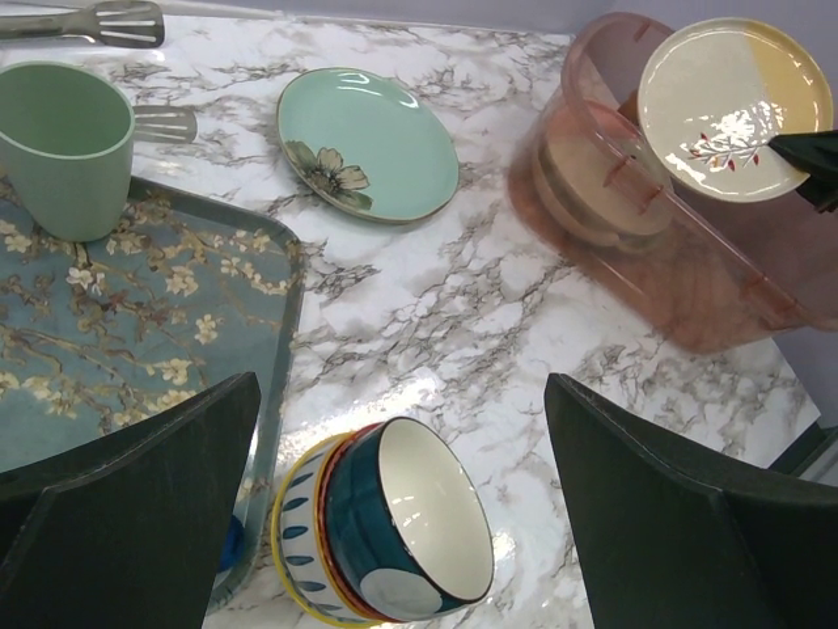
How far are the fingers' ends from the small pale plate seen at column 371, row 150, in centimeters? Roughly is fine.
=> 45 cm.
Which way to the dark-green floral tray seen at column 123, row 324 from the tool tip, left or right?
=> Left.
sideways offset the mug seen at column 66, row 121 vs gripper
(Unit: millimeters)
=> Left 236 mm.
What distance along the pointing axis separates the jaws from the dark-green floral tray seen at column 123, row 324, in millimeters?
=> 155 mm.
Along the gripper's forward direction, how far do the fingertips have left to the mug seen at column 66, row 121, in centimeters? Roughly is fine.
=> 24 cm.
